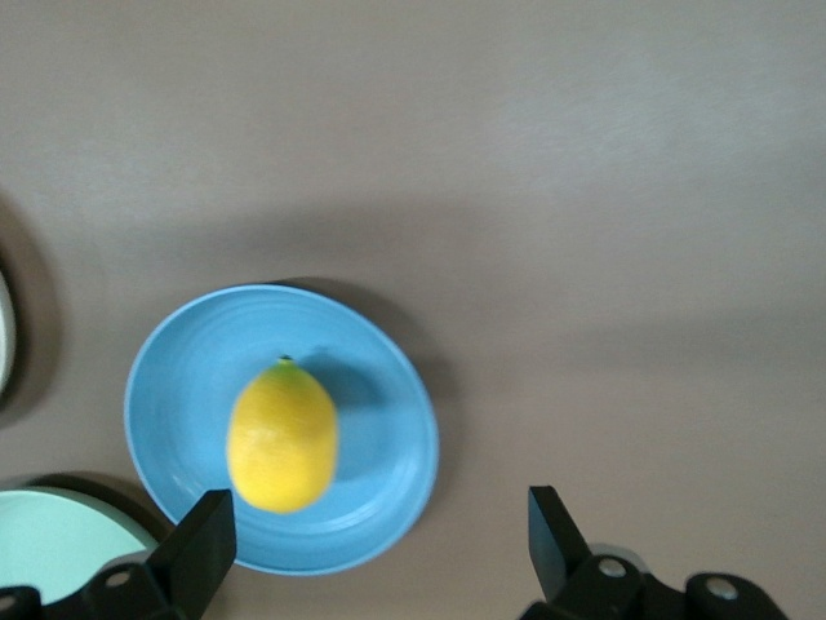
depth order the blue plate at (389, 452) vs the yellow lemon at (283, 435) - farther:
blue plate
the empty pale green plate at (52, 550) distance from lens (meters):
0.365
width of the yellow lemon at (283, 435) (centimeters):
6.1
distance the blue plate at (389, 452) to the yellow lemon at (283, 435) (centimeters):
7.9
